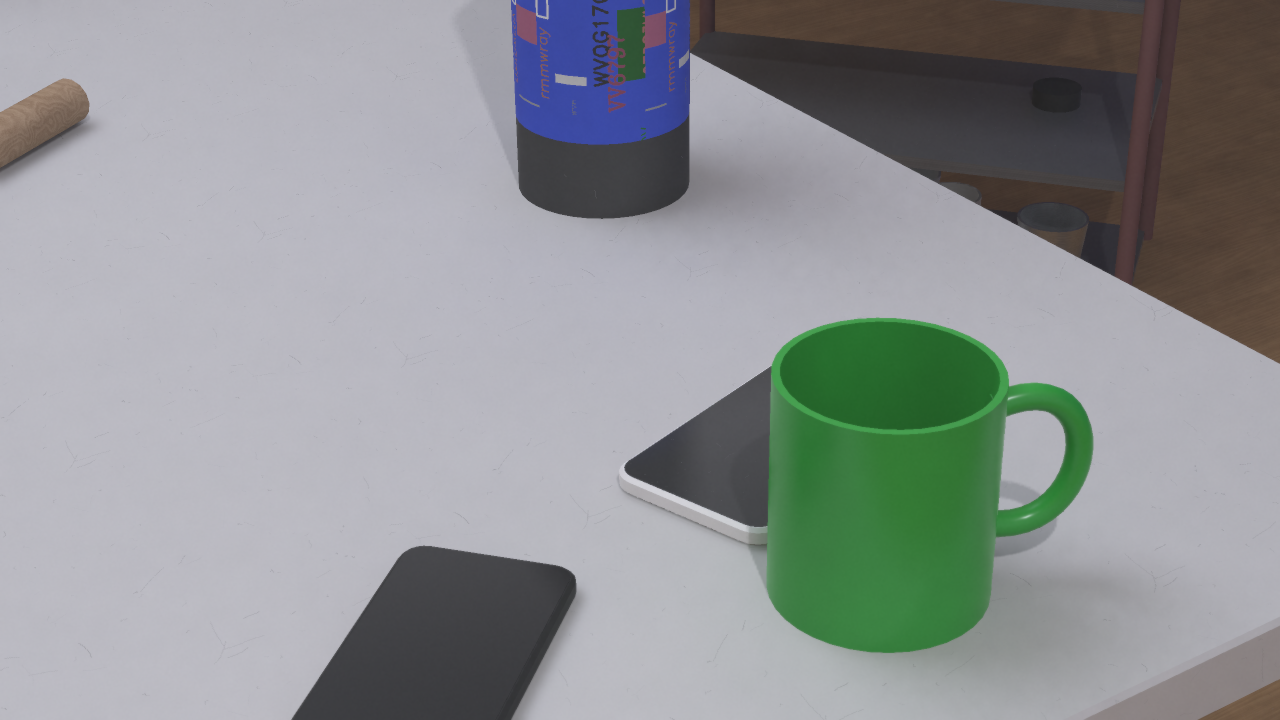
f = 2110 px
**How far apart, point to point, are the mug at (898, 498) and pixel (522, 693)?**
14.3 centimetres

**Compute the norm of the vector from pixel (387, 604) to pixel (223, 356).**
21.9 centimetres

**What's the distance to the mug at (898, 498) from the camera position?**
70.6 centimetres

**Pixel (1117, 53) to pixel (539, 80), how far?**
232.1 centimetres

